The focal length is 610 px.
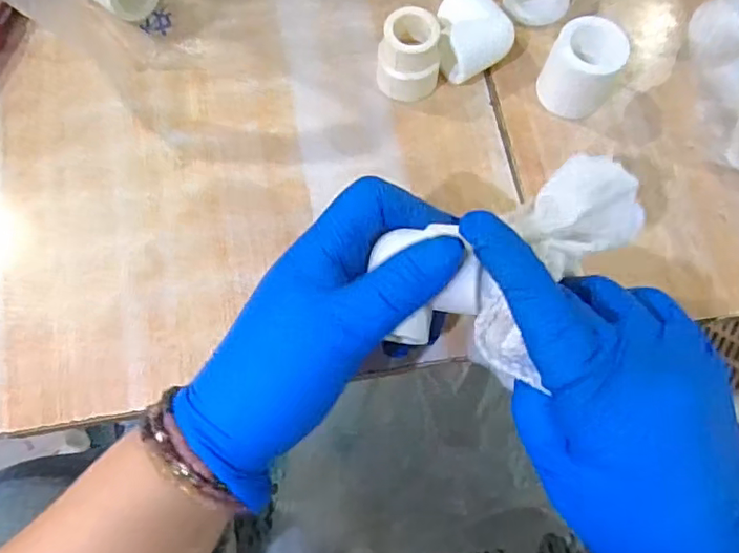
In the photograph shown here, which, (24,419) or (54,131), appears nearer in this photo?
(24,419)

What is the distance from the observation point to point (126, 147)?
1.069 feet

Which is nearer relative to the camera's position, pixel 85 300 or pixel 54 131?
pixel 85 300

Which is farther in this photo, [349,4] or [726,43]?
[349,4]

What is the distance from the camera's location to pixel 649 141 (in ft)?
1.099

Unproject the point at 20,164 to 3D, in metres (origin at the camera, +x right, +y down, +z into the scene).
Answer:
(-0.185, -0.060, 0.322)

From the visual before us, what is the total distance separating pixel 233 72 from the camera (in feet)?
1.111

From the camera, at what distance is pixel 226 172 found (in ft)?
1.063

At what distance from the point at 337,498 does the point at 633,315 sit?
0.514 meters

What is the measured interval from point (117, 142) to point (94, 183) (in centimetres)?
2.6

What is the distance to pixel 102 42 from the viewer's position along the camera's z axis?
343mm

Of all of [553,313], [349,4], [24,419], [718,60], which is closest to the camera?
[553,313]

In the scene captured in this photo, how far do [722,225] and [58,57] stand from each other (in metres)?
0.375

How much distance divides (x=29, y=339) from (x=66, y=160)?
0.320 feet

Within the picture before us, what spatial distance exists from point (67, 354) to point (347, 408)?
40.6cm

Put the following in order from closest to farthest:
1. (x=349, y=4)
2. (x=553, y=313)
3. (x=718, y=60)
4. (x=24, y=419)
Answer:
(x=553, y=313)
(x=24, y=419)
(x=718, y=60)
(x=349, y=4)

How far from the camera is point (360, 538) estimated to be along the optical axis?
65.9cm

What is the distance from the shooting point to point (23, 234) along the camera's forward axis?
1.015 feet

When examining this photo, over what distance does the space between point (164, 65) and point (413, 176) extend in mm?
152

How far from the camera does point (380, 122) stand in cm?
33.2

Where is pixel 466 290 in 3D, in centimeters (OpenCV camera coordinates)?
(3.5, 0.5, 21.8)

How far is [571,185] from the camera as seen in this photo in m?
0.237

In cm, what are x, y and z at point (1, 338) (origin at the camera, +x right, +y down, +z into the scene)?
(-17.9, 3.0, 29.5)
